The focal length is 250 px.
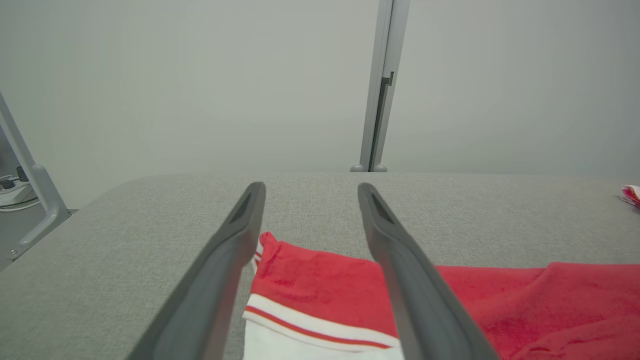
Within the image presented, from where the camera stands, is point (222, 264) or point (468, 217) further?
point (468, 217)

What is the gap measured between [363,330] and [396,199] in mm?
208

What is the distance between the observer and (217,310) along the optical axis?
59 millimetres

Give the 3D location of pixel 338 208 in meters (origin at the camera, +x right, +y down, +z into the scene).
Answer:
(0.025, 0.049, 0.331)

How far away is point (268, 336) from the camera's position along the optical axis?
174 millimetres

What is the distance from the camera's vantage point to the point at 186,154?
0.706 m

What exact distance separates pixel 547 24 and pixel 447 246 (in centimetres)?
66.2

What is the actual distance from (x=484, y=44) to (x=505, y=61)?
75mm

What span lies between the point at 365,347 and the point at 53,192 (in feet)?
3.519

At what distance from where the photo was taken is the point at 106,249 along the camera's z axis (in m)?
0.266

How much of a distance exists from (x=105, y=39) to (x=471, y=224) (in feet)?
2.743

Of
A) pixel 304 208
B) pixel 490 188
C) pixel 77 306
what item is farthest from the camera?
pixel 490 188

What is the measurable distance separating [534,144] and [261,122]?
0.800 meters

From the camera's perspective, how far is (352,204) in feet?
1.108

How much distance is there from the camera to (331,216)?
1.029 ft

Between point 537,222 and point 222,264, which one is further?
point 537,222

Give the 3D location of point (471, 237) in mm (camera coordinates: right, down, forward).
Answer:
(176, 76, 279)

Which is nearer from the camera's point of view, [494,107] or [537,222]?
[537,222]

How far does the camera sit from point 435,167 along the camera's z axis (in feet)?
2.433

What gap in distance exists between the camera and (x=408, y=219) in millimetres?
308

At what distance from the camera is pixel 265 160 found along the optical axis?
722 millimetres

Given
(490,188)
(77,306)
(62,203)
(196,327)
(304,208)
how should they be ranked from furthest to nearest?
(62,203)
(490,188)
(304,208)
(77,306)
(196,327)

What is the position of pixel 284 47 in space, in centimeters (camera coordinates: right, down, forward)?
(-8.5, -29.8, 57.9)
